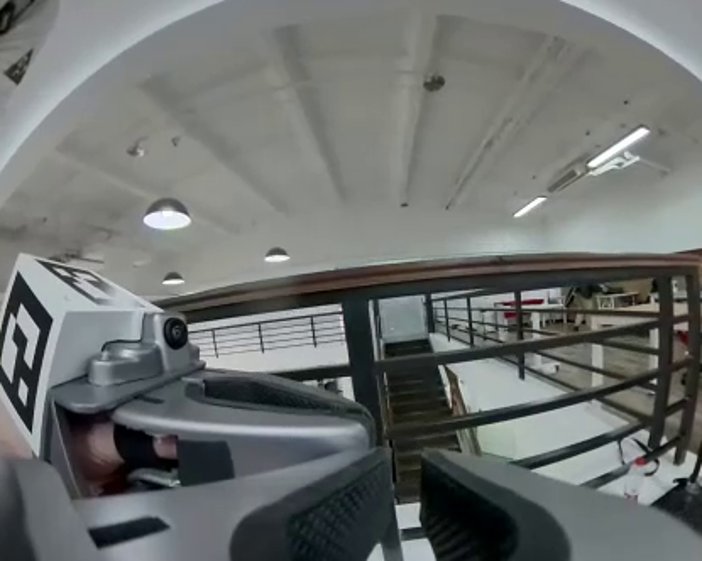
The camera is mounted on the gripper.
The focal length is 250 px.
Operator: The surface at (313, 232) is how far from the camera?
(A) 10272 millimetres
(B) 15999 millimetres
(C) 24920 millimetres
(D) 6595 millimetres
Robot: (D)
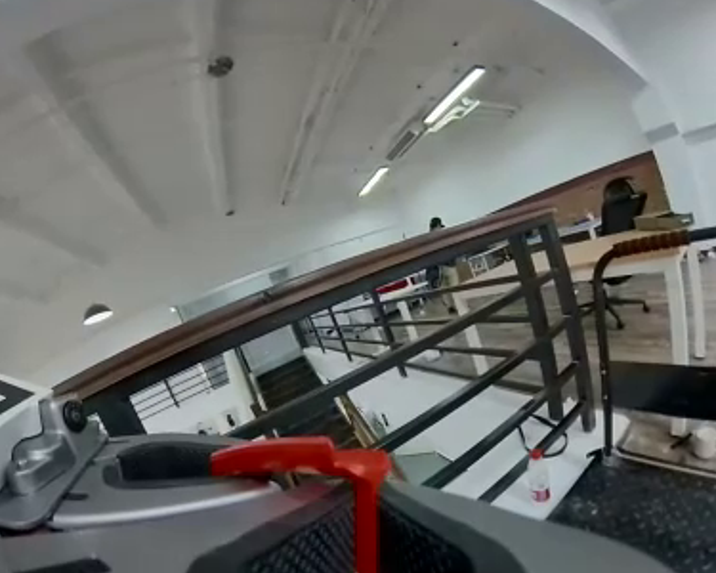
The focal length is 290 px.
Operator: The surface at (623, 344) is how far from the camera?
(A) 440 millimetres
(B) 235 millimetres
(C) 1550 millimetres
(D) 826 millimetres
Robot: (C)
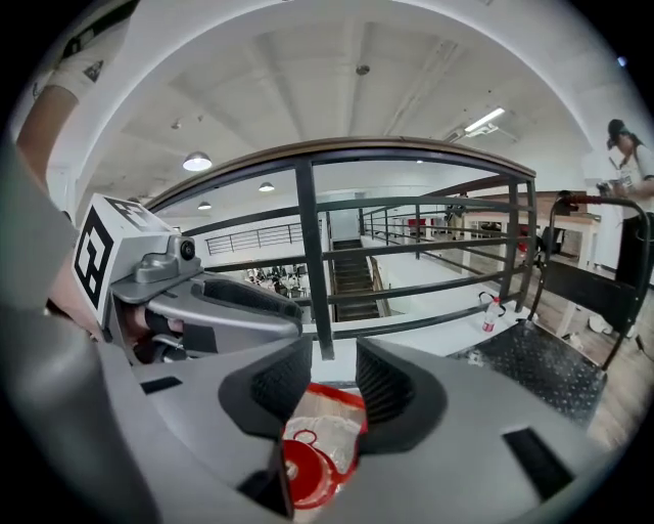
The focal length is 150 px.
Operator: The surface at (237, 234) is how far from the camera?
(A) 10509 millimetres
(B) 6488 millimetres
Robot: (B)
